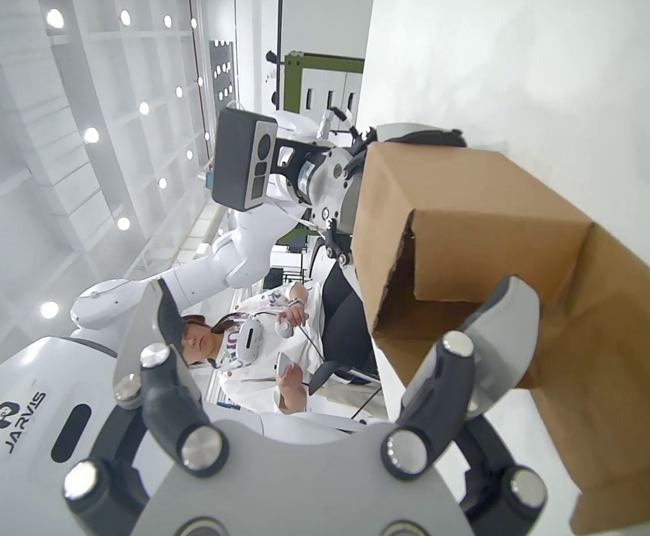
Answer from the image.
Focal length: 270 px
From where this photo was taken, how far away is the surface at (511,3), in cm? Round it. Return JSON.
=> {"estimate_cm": 14}
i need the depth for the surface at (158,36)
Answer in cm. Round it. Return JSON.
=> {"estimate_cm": 458}
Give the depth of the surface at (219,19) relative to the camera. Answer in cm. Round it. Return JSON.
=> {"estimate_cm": 516}
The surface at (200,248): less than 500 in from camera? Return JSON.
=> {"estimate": true}
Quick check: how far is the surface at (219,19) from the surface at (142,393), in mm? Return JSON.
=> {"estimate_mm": 7671}
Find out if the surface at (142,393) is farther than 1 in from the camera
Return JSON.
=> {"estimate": true}
